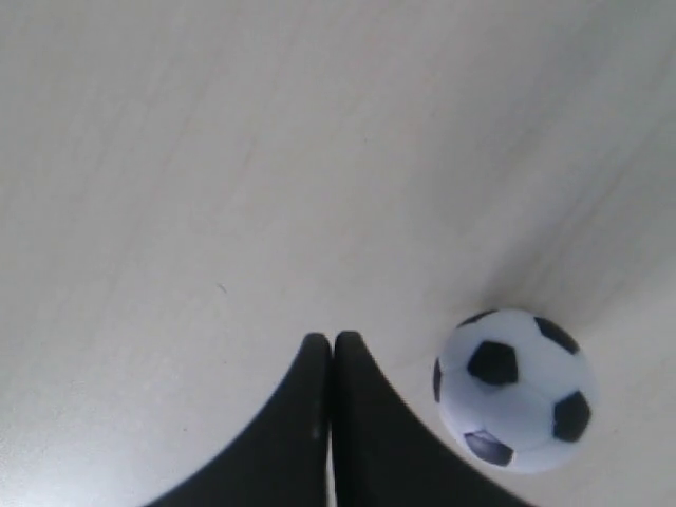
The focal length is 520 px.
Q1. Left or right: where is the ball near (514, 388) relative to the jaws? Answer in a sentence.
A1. To center on the ball near (514, 388), the arm must translate right.

